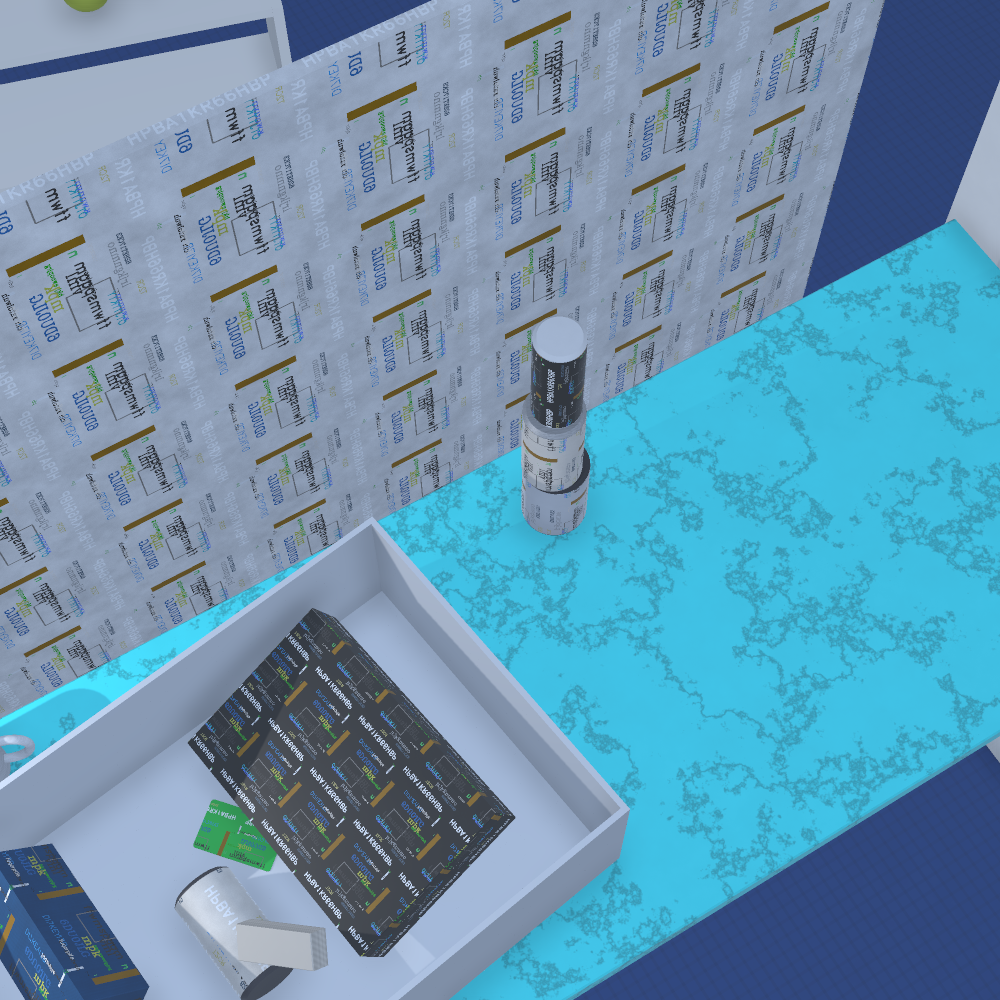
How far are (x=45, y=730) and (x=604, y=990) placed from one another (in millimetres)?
1126

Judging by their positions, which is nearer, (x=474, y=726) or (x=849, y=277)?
(x=474, y=726)

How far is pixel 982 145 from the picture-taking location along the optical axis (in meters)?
1.99

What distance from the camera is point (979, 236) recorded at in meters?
2.08

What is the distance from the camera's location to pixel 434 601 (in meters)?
1.71

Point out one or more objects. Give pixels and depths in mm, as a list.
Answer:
- can (216, 929): 1646 mm
- box (349, 783): 1672 mm

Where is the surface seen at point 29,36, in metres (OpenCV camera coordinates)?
(-0.606, -0.597, 2.177)

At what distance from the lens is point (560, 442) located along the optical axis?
5.627 ft

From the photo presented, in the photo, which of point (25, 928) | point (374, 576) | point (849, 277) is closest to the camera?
point (25, 928)

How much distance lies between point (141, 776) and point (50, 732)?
0.11m

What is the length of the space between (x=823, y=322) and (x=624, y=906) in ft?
2.47

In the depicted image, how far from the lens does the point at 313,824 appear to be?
1674 mm

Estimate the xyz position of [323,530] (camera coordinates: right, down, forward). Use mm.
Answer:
(-250, 43, 2391)

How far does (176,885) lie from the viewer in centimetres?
172.9

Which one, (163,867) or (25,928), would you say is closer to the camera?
(25,928)

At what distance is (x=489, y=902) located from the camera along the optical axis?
5.644 feet

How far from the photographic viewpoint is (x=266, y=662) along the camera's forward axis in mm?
1739

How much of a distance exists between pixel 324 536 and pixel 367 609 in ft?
1.81
